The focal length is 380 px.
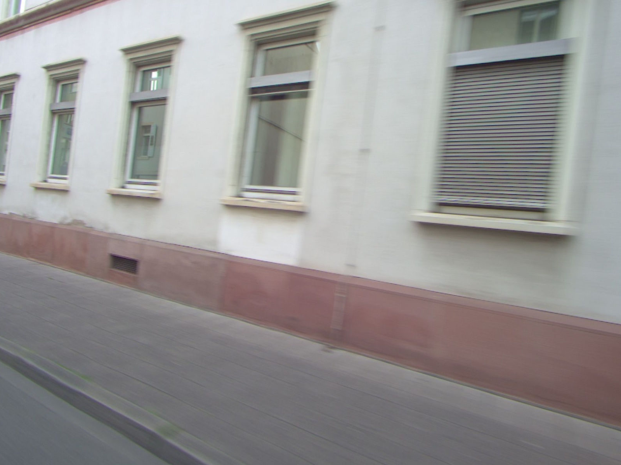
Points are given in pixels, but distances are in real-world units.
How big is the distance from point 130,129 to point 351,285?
5512mm

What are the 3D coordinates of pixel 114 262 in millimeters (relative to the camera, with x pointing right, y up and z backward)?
(-3743, -565, -7261)

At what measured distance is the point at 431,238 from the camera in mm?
4383

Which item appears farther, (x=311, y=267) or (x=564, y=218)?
(x=311, y=267)

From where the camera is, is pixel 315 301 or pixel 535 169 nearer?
pixel 535 169

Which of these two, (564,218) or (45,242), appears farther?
(45,242)

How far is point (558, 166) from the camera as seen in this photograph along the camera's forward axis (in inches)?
154

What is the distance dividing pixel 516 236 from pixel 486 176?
72 cm

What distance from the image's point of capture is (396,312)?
4.41 m

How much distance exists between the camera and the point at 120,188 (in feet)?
24.4

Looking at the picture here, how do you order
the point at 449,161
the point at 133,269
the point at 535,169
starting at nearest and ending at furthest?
1. the point at 535,169
2. the point at 449,161
3. the point at 133,269

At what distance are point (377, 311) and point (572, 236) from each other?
82.4 inches

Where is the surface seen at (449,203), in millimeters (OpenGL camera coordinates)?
(1582, 314, -4392)

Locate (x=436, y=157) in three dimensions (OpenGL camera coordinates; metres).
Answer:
(1.45, 0.82, -4.43)

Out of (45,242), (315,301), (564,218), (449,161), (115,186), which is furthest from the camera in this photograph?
(45,242)

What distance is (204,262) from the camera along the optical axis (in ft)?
19.6

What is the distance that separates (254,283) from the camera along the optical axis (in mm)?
5453

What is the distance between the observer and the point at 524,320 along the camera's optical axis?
3.78 metres

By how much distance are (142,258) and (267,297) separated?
9.09 ft

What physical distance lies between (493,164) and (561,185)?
0.68 meters

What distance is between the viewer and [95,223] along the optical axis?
25.0 ft

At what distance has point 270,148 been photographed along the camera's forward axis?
8.73 m

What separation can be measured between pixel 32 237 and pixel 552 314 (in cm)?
1008
